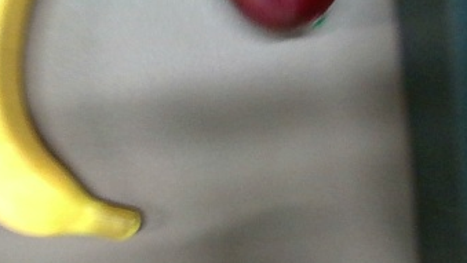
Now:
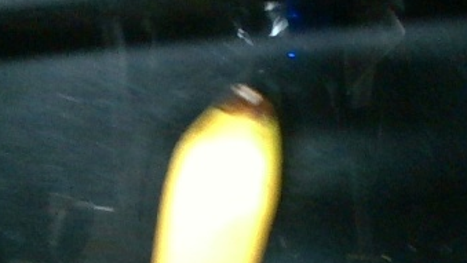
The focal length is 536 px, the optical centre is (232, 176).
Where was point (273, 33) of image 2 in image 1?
out of view
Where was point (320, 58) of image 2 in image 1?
out of view
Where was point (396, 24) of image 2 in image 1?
out of view
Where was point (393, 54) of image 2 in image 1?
out of view
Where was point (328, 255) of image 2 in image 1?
out of view
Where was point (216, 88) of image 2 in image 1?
out of view
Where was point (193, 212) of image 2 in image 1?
out of view
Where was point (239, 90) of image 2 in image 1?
out of view
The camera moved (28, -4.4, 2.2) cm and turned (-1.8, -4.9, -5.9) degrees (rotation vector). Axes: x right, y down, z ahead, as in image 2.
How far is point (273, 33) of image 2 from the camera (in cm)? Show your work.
Match in image 1: out of view, so can't triangulate
Depth by eye ≈ 18.3 cm
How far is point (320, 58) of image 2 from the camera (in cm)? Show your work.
Match in image 1: out of view, so can't triangulate
Depth by eye ≈ 18.4 cm
